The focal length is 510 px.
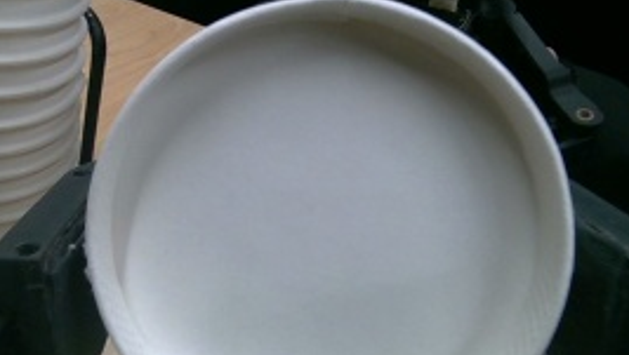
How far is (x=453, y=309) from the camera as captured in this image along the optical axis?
0.075 meters

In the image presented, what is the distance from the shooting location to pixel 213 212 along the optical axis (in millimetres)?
73

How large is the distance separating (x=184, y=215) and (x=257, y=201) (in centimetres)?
1.1

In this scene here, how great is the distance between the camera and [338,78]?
2.83 inches

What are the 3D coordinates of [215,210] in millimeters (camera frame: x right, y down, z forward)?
(-14, 5, 73)

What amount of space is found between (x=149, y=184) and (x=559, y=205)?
5.5 centimetres

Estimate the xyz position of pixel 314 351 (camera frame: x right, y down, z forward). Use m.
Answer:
(0.000, 0.025, 0.074)

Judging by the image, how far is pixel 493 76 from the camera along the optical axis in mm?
69

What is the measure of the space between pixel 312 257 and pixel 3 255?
42mm

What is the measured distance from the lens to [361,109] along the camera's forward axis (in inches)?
2.87

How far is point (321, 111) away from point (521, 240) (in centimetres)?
3.3

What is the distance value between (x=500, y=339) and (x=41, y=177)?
19.6cm

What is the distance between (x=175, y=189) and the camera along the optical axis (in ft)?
0.235

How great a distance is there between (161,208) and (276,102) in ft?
0.074

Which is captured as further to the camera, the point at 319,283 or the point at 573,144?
the point at 573,144

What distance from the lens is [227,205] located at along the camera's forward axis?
7.3 cm

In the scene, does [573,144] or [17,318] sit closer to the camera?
[17,318]

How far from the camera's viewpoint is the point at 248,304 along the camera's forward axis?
0.074 metres

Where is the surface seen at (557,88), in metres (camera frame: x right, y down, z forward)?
(0.075, -0.028, 0.168)

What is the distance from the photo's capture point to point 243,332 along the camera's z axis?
0.074m

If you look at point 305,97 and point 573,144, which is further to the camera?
point 573,144
